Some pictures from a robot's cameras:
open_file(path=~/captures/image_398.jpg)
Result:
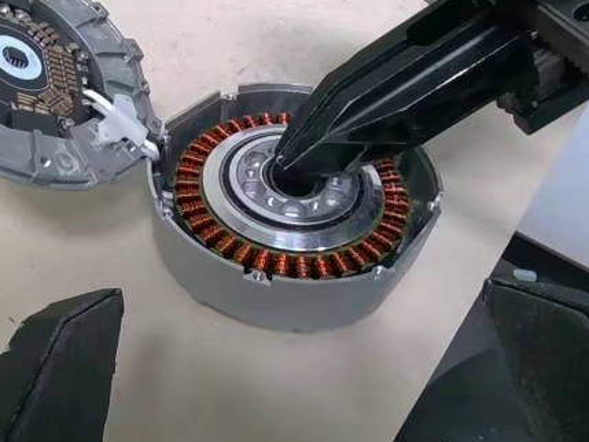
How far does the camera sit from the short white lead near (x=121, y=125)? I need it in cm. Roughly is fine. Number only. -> 15
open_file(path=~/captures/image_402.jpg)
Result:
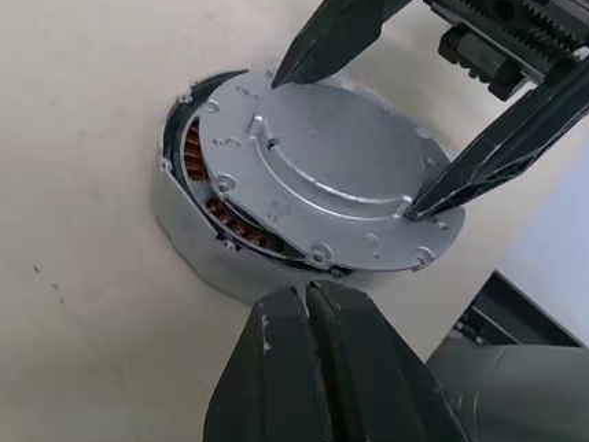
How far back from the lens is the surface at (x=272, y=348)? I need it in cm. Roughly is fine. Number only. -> 7
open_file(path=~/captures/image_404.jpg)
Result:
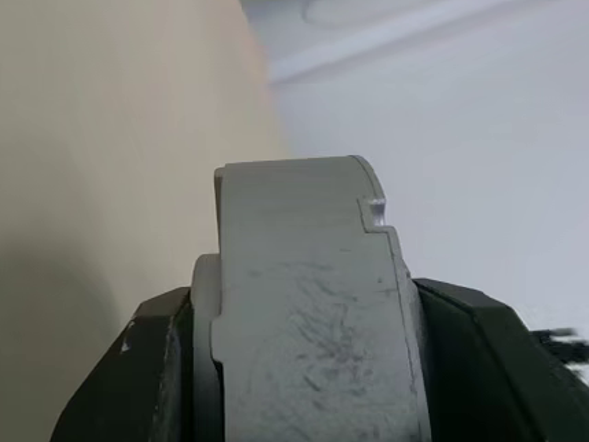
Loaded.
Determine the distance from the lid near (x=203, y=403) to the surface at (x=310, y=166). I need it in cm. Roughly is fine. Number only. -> 5
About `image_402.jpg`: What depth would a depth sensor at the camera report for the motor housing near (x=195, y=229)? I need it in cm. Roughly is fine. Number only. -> 16
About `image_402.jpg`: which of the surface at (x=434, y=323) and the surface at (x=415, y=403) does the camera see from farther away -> surface at (x=434, y=323)
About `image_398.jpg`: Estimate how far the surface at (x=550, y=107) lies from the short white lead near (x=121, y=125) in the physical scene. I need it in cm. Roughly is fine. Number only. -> 12
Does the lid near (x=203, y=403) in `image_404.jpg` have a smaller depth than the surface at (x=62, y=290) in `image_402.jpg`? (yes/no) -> Yes
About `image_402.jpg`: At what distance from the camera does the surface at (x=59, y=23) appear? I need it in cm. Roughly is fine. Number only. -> 21
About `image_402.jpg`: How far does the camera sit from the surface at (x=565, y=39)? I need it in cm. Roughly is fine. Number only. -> 17
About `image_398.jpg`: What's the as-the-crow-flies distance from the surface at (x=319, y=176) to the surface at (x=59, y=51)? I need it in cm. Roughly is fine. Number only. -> 8
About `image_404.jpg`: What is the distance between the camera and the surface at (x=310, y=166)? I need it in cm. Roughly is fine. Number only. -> 10
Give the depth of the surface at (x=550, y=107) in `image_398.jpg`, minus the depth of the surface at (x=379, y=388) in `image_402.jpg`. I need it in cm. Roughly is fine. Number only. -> 9
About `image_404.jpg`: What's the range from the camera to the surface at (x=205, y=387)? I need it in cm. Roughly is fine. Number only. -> 8
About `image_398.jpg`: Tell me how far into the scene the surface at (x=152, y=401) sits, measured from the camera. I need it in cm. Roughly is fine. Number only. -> 14
